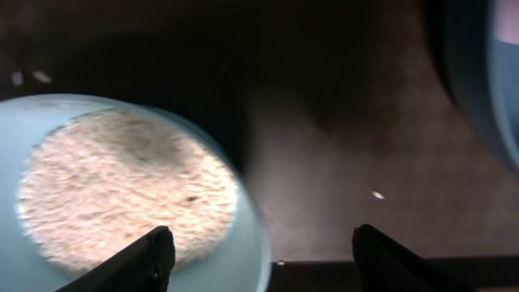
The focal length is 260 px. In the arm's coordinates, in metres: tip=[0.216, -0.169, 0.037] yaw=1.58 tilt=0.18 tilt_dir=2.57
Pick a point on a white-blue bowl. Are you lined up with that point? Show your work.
White-blue bowl: at (235, 270)
Where the gripper would land: (251, 185)
Gap right in the image ≈ -0.009 m
Gap up in the image ≈ -0.028 m
Image right, in the arm's axes = (cos(yaw), sin(yaw)) = (cos(1.58), sin(1.58)) = (-0.009, 1.000)
Image up, in the arm's axes = (-sin(yaw), cos(yaw)) = (-1.000, -0.009)
Move = gap right × image right + gap up × image up = -0.009 × (-0.009, 1.000) + (-0.028) × (-1.000, -0.009) = (0.028, -0.009) m
Goal = tip + move = (0.216, -0.169) + (0.028, -0.009) = (0.244, -0.178) m
Distance to move = √(0.028² + (-0.009)²) = 0.029 m
Lined up (within 0.02 m)? 0.029 ≥ 0.02, so no
